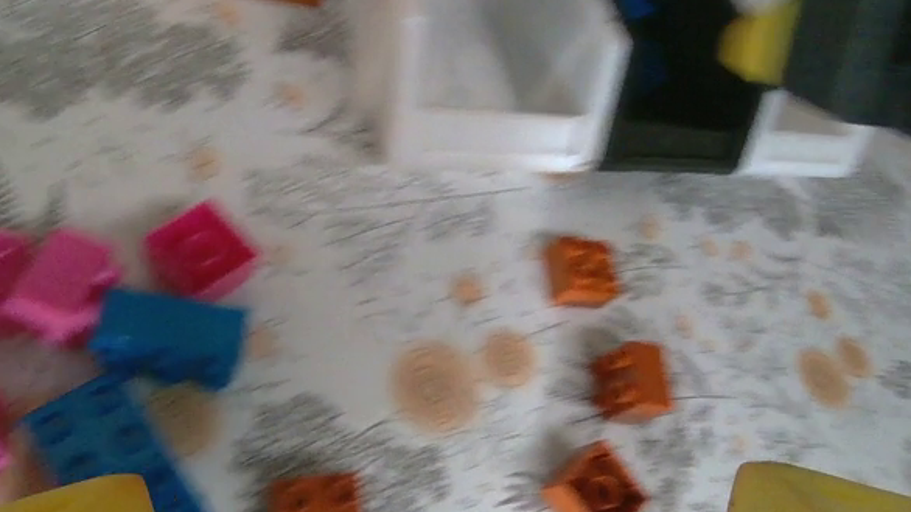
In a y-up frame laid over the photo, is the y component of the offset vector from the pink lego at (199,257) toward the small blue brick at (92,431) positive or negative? negative
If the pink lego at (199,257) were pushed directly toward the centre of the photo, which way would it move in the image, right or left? right
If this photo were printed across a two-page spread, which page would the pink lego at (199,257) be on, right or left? left
